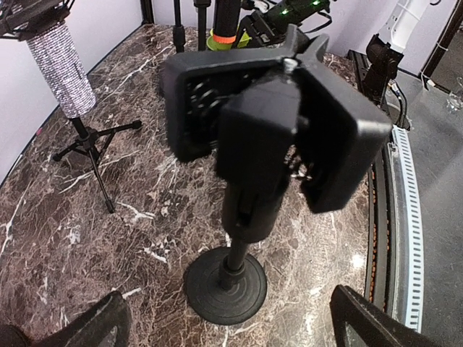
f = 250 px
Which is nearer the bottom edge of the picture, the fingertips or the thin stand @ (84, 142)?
the fingertips
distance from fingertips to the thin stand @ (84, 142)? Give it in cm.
35.2 cm
